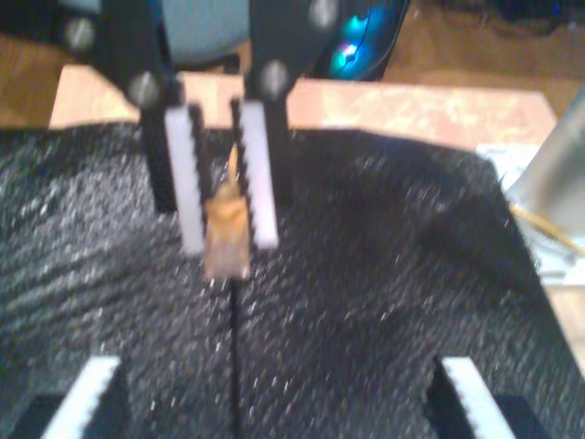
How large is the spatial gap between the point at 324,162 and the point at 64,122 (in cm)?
26.7

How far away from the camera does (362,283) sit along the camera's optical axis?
16.51 inches

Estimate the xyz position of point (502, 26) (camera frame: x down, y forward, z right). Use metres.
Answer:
(-0.727, 2.080, 0.771)

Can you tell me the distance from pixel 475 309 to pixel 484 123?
306mm

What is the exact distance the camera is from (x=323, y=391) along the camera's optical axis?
0.36 m

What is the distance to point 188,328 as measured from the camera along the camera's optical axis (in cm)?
37.5

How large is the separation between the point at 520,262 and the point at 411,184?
11.0 cm

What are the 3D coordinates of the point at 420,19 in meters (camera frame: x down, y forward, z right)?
(-0.734, 2.023, 0.455)

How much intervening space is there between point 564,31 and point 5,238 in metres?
2.26

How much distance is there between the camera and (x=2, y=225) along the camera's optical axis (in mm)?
387

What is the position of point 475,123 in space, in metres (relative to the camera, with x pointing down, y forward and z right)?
(-0.116, 0.652, 0.212)

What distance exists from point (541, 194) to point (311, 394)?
0.33 meters

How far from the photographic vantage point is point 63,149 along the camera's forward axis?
1.424ft

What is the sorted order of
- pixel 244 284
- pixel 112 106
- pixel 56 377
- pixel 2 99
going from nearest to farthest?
pixel 56 377
pixel 244 284
pixel 112 106
pixel 2 99

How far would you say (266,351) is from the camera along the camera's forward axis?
37.4cm

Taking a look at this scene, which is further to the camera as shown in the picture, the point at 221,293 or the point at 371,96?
the point at 371,96

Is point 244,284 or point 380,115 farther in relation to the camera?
point 380,115

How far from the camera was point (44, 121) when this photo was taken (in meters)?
1.52

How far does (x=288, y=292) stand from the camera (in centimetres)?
40.3

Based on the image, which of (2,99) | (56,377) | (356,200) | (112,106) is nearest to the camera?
(56,377)

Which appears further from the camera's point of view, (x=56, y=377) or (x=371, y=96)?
(x=371, y=96)

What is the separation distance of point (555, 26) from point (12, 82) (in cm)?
190.9

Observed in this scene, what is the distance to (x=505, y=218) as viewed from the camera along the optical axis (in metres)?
0.49
